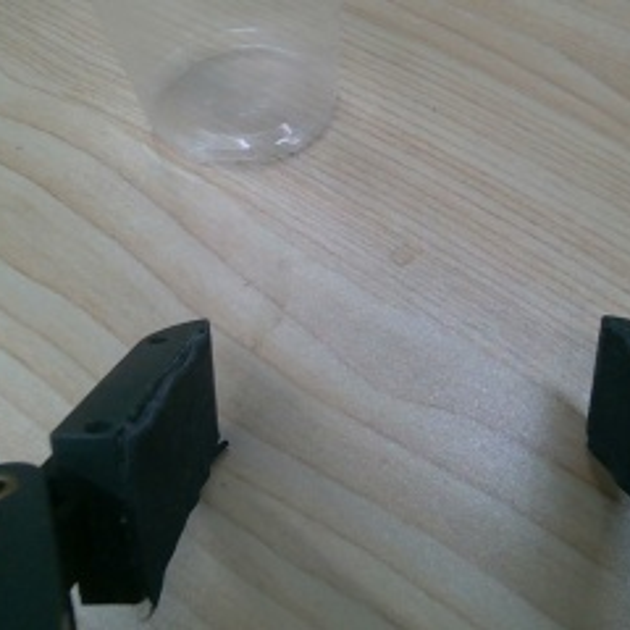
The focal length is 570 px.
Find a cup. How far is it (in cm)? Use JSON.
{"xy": [229, 59], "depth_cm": 12.1}
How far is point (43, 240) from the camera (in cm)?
12.9
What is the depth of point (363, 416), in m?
0.108
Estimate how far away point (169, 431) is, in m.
0.072
